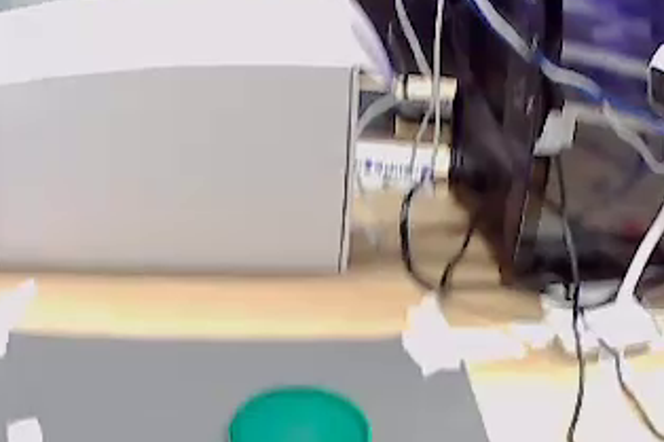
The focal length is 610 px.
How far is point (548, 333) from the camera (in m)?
0.44
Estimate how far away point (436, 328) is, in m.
0.46
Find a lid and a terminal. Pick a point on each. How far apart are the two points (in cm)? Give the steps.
Lid: at (299, 438), depth ≈ 35.2 cm
Terminal: at (28, 438), depth ≈ 34.2 cm
Difference across the image ≈ 17.7 cm
Depth difference = 35.2 - 34.2 = 1.0 cm
Distance = sqrt(difference across the image^2 + depth difference^2) = sqrt(17.7^2 + 1.0^2) = 17.7 cm
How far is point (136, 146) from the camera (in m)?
0.46
